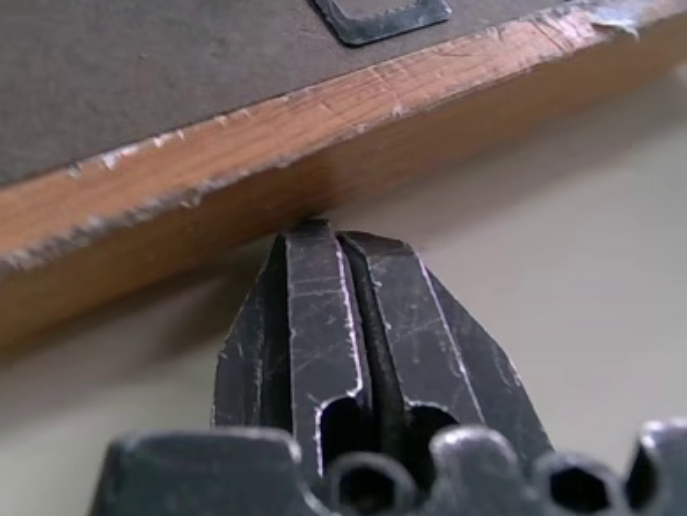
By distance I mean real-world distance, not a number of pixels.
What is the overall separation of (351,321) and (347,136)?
0.031 metres

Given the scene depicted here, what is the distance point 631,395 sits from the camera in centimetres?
11.6

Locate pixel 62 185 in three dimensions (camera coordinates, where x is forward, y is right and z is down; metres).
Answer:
(0.083, -0.035, -0.009)

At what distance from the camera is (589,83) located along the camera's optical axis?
0.404ft

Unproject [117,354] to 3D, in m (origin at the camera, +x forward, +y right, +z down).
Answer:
(0.103, -0.034, 0.015)

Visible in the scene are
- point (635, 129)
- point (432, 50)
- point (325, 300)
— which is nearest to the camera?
point (325, 300)

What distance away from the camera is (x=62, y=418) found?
9.8 centimetres

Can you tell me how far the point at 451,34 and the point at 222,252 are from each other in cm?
5.2

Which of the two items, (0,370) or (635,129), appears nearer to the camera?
(0,370)

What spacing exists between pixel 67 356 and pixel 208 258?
0.089 ft

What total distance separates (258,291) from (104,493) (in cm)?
4.0

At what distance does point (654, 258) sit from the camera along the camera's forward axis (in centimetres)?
13.2

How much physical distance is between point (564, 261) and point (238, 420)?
0.080 m

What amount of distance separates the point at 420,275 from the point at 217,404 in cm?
2.8

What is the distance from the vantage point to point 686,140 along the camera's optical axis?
0.497 ft

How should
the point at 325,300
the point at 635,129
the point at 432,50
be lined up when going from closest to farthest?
the point at 325,300
the point at 432,50
the point at 635,129

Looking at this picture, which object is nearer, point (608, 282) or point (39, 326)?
point (39, 326)

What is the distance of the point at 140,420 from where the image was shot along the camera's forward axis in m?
0.100

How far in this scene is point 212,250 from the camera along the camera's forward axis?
0.097 metres

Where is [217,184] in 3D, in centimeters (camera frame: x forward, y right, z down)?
(8.7, -1.6, -0.9)

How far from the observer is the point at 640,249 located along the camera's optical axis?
133mm

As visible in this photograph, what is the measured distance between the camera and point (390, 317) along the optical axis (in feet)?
0.247

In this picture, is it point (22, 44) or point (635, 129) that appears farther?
point (635, 129)
